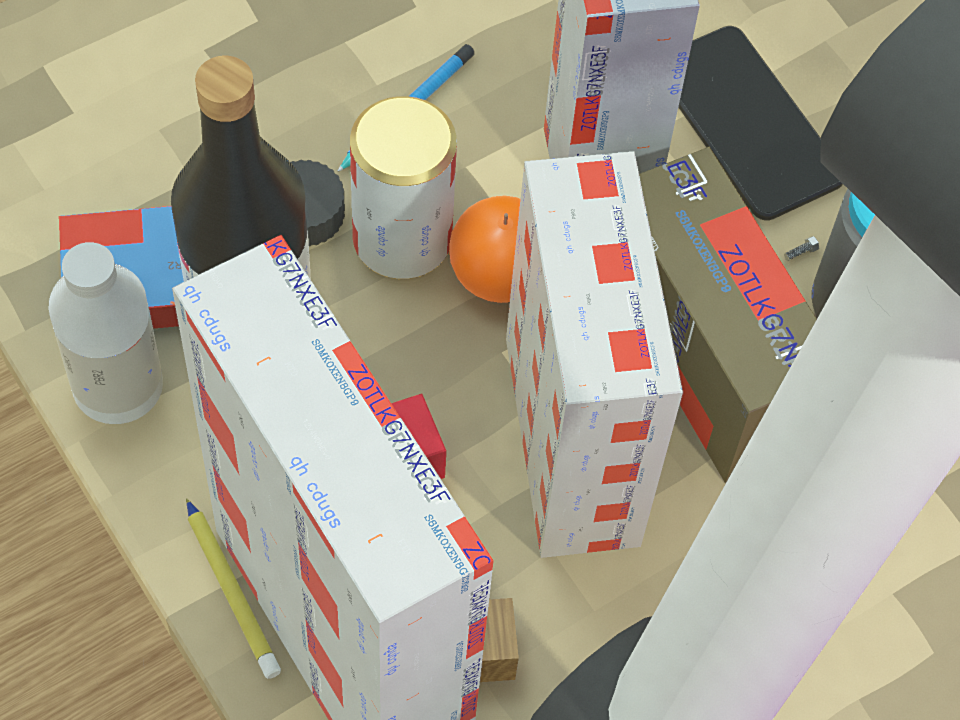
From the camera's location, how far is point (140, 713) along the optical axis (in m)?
1.862

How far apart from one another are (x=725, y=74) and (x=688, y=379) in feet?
0.858

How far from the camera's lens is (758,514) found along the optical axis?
865 millimetres

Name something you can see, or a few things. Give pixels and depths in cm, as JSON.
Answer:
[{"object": "pen", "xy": [233, 592], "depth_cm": 126.7}]

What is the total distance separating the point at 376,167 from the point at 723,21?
0.342 meters

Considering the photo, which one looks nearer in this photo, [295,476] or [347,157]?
[295,476]

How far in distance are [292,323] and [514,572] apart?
32.7 centimetres

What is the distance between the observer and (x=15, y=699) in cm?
186.4

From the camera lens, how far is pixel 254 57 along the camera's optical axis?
1.464m

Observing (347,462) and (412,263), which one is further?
(412,263)

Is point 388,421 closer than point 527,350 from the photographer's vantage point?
Yes

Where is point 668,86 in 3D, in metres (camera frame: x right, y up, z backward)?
(0.117, 0.169, -1.300)

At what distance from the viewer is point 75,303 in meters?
1.222

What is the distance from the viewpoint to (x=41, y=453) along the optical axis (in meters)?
1.977

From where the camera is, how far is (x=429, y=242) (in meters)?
1.349

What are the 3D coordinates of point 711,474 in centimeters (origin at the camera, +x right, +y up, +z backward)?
(14.6, -7.2, -132.7)

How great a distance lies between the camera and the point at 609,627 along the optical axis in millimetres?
1276

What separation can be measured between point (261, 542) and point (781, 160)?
489 mm
